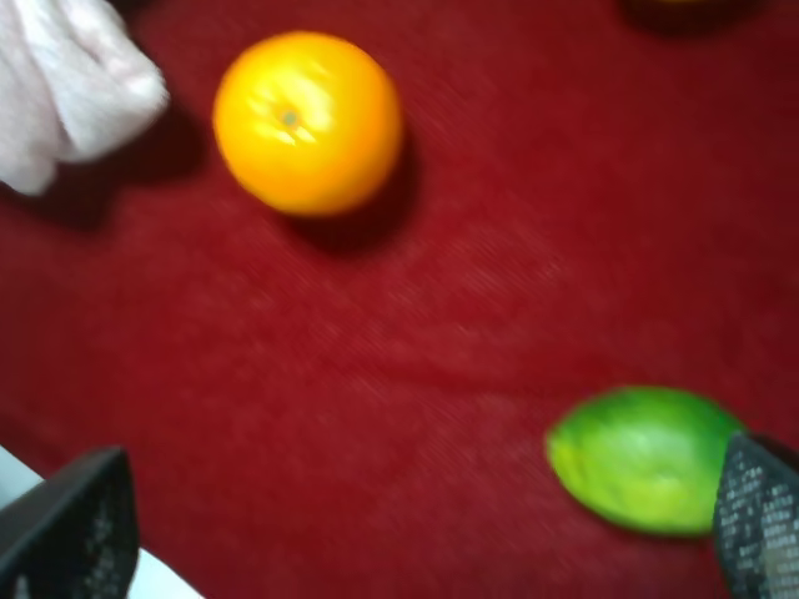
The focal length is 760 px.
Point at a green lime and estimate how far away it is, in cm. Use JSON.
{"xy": [637, 454], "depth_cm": 30.9}
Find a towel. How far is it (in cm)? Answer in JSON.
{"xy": [81, 90], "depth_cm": 31.1}
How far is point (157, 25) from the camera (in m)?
0.364
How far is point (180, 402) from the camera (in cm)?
38.4
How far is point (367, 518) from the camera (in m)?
0.382
